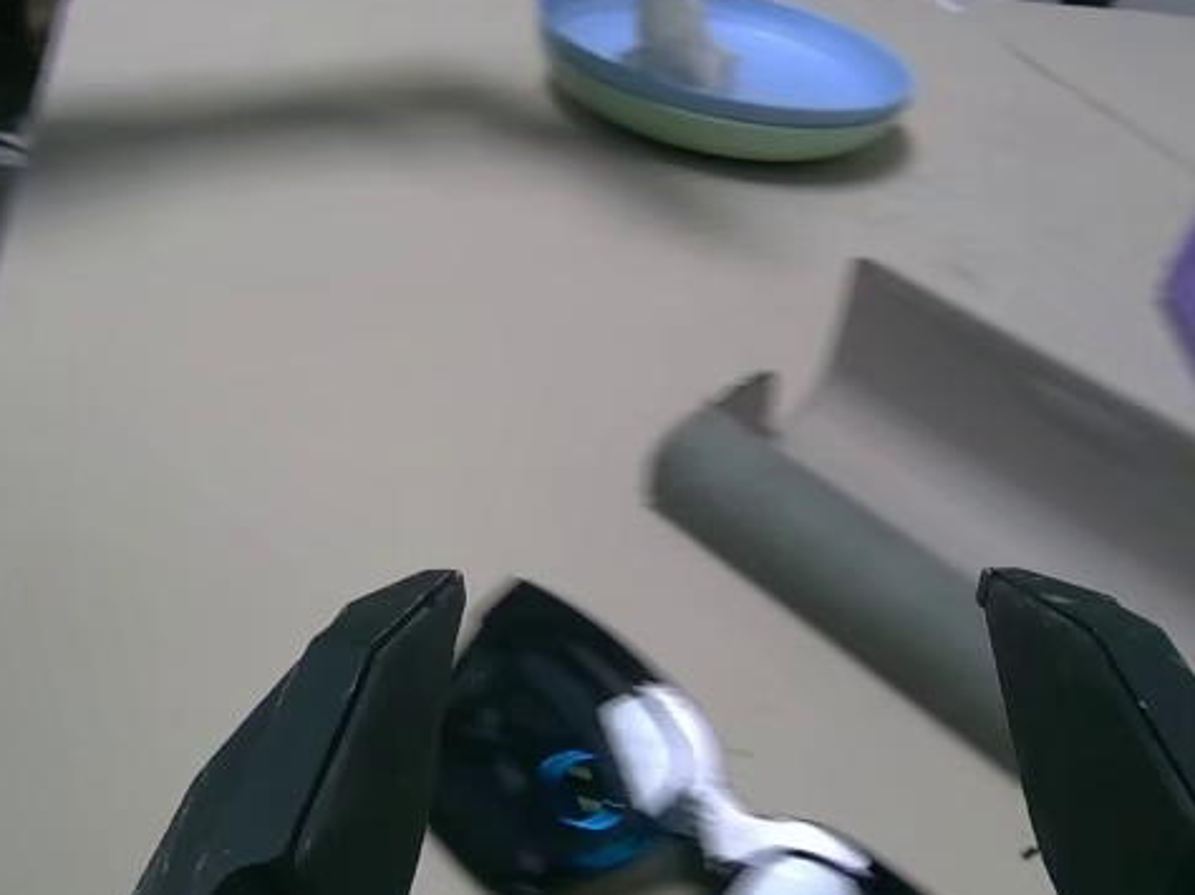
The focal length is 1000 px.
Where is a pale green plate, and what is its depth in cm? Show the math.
Pixel: (729, 137)
Edges: (565, 94), (858, 147)
Apparent size = √((858 - 565)² + (147 - 94)²) = 298 px
Physical size ≈ 14.2 cm
Distance from the camera = focal length × physical size / apparent size = 1000 × 14.2 / 298 = 47.7 cm
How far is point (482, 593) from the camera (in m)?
0.237
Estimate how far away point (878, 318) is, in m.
0.297
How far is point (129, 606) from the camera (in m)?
0.216
